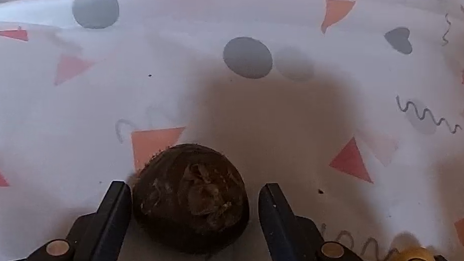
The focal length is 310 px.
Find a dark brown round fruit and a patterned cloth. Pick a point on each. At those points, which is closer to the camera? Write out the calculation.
Dark brown round fruit: at (189, 193), depth ≈ 10.3 cm
Patterned cloth: at (350, 76), depth ≈ 18.1 cm
Comparison: 10.3 < 18.1
Closer: dark brown round fruit
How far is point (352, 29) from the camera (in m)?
0.200
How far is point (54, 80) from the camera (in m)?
0.154
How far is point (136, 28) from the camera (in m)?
0.183
